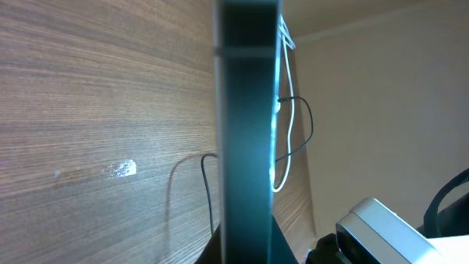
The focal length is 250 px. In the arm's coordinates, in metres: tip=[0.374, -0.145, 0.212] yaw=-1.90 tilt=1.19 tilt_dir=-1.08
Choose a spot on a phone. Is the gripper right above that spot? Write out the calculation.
Phone: pixel (248, 135)
Going straight down, the gripper lands at: (7, 213)
Offset right in the picture ≈ -0.044 m (as if seen from straight overhead; perspective puts the point's pixel right of the landing spot)
Offset up in the picture ≈ 0.020 m
Picture right, in the arm's axes = (cos(yaw), sin(yaw)) = (cos(-1.90), sin(-1.90)) = (-0.323, -0.946)
Picture up, in the arm's axes = (-sin(yaw), cos(yaw)) = (0.946, -0.323)
Move = offset right × picture right + offset up × picture up = -0.044 × (-0.323, -0.946) + 0.020 × (0.946, -0.323) = (0.033, 0.035) m
New position = tip + move = (0.374, -0.145) + (0.033, 0.035) = (0.407, -0.110) m
Distance to move = √(0.033² + 0.035²) = 0.048 m
Lined up (within 0.02 m)? 0.048 ≥ 0.02, so no
